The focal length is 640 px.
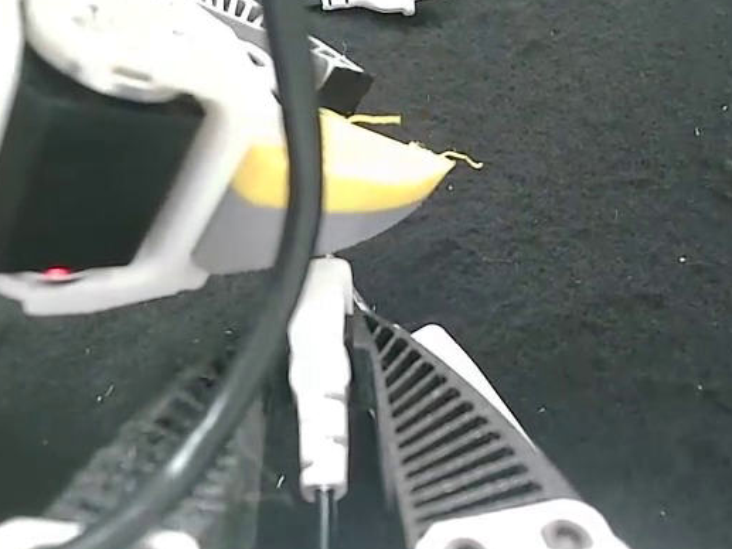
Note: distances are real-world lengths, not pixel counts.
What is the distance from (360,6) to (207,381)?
20.6 centimetres

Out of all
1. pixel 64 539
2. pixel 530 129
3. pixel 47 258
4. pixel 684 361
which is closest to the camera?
pixel 64 539

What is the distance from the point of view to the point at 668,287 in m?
0.216

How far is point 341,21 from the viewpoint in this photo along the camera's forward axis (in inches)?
10.40

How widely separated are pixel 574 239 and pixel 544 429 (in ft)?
0.225

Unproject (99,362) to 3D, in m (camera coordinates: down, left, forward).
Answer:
(0.026, 0.078, 0.190)

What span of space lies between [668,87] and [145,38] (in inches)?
9.42

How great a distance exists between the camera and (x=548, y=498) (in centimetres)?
8.2

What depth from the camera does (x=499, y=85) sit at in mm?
254

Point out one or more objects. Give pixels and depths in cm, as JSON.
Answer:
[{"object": "white two-prong plug", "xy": [322, 402], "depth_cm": 11.4}]

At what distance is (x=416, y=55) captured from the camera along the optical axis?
25.9 centimetres

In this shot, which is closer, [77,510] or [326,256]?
[77,510]

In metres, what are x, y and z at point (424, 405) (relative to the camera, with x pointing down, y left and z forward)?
(0.020, -0.009, 0.101)

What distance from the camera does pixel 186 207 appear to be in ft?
0.332

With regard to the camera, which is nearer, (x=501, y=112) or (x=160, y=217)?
(x=160, y=217)

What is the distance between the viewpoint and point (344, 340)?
121mm

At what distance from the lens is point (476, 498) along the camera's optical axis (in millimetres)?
84
